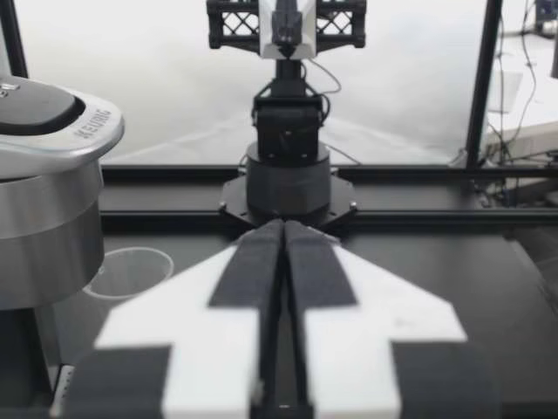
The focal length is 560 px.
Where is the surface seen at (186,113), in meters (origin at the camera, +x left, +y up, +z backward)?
(0.200, 0.168, -1.010)

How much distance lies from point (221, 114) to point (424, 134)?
379 mm

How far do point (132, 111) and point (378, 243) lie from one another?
53.0 cm

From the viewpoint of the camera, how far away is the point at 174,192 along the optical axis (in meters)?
0.875

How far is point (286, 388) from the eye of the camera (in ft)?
1.705

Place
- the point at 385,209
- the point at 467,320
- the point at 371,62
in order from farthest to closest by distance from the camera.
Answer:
the point at 371,62
the point at 385,209
the point at 467,320

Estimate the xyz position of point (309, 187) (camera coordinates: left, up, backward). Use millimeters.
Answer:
(-17, 24, -697)

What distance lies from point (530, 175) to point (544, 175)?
0.077 ft

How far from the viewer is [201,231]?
30.49 inches

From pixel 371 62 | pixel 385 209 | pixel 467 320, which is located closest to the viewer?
pixel 467 320

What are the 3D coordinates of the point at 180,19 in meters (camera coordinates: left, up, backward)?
(0.195, 0.316, -0.938)

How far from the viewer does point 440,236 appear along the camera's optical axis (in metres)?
0.766

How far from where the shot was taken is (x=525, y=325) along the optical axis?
0.600 meters

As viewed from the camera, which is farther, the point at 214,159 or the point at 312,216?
the point at 214,159

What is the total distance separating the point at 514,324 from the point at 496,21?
0.465 m

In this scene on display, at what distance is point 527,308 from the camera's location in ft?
2.055

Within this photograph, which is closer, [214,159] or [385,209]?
[385,209]

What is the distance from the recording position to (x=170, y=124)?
1.019 meters

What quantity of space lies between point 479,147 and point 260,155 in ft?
1.336

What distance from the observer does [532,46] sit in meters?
1.584

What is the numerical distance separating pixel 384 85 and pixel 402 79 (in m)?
0.034

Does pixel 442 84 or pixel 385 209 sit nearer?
pixel 385 209

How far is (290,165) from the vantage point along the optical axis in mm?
682
